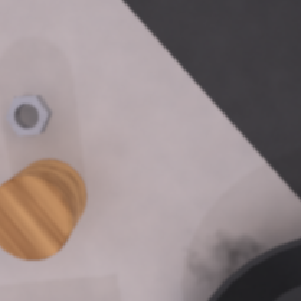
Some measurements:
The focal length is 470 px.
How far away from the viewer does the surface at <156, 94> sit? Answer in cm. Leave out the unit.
23.7
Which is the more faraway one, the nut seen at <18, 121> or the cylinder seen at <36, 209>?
nut
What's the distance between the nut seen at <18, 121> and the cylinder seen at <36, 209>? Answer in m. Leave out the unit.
0.054
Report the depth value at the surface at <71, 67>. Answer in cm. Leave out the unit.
23.5
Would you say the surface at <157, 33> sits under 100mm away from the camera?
No
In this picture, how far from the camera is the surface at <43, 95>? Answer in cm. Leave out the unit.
23.8
